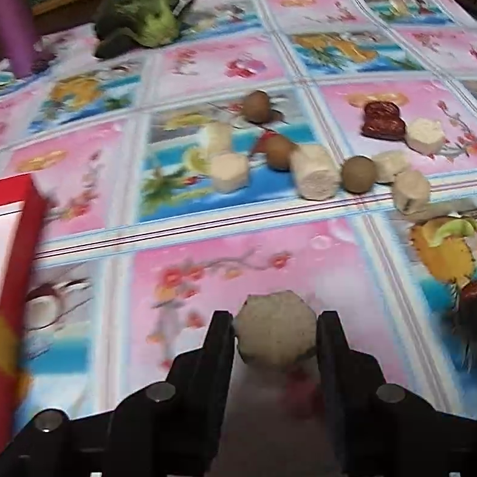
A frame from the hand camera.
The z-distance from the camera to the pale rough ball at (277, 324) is eleven centimetres.
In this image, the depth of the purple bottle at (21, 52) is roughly thirty-eight centimetres.
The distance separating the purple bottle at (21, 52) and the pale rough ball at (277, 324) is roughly fifty-one centimetres.
